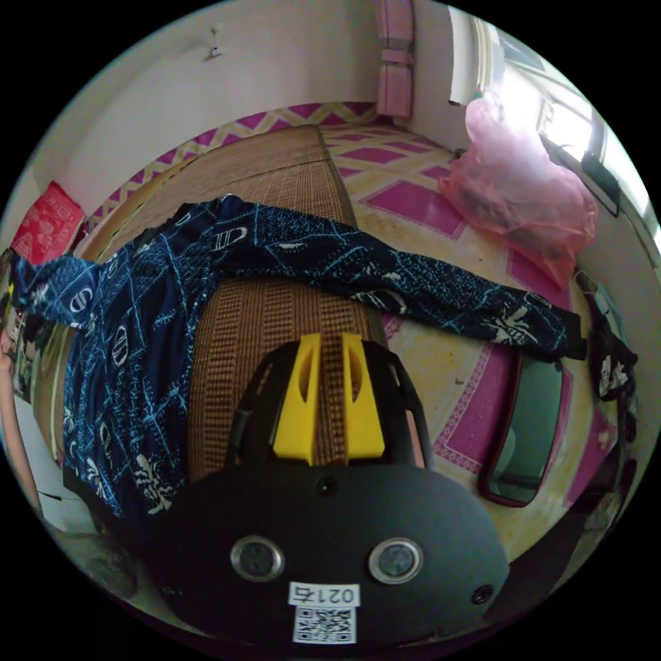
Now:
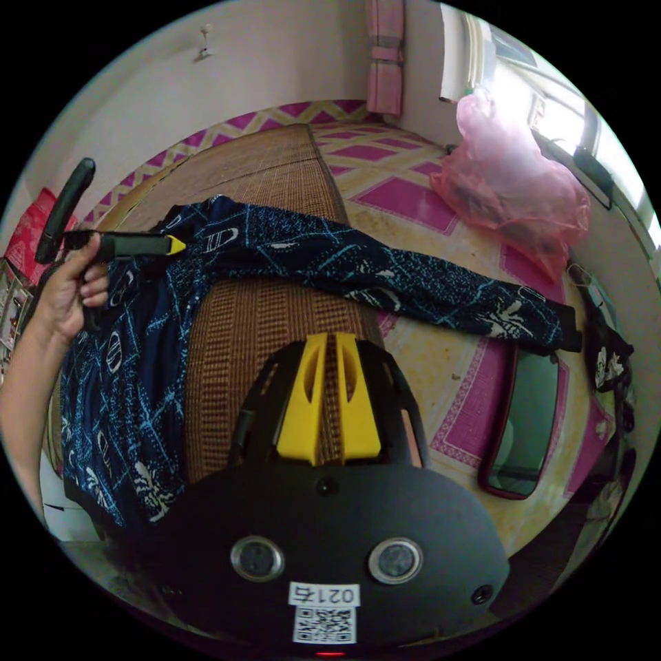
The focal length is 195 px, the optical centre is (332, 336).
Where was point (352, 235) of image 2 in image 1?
[359, 237]
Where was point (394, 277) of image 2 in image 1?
[401, 279]
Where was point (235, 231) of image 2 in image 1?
[243, 230]
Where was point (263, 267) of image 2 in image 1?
[271, 266]
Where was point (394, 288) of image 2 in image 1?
[400, 290]
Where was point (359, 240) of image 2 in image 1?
[366, 242]
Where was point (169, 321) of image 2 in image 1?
[176, 317]
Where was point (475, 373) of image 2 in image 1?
[479, 378]
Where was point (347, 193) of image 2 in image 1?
[355, 195]
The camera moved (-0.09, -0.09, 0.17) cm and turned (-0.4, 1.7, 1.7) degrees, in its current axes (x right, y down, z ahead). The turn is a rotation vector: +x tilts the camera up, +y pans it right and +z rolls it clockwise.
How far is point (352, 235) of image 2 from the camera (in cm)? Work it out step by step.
In image 1: (359, 237)
Lens distortion: too large to triangulate
Depth by eye ≈ 29.2 cm
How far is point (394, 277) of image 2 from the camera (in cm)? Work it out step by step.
In image 1: (401, 279)
Lens distortion: small
With the camera's turn undone = (401, 279) rotated by (0.4, -1.7, -1.7) degrees = (393, 276)
Disparity in x = 393 - 394 = -1 px, too small to triangulate
Depth by eye ≈ 24.6 cm
